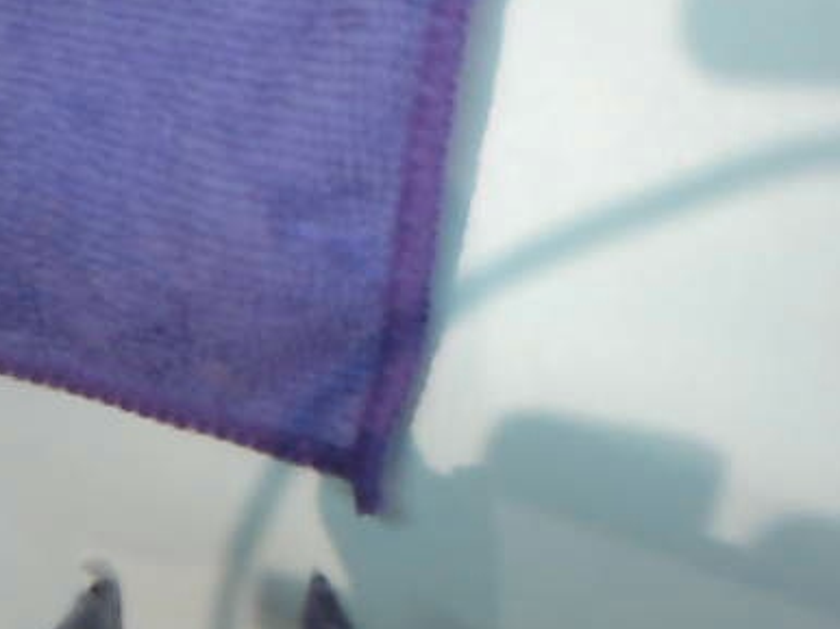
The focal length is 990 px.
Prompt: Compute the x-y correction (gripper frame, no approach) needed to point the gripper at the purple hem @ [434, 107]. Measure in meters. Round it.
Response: Right by 0.02 m and up by 0.03 m

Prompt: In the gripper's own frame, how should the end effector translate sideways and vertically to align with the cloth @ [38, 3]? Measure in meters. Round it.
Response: Left by 0.03 m and up by 0.03 m

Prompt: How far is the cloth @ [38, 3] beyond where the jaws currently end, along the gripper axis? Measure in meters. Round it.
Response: 0.08 m

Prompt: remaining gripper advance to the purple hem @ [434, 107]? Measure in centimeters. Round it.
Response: 5 cm

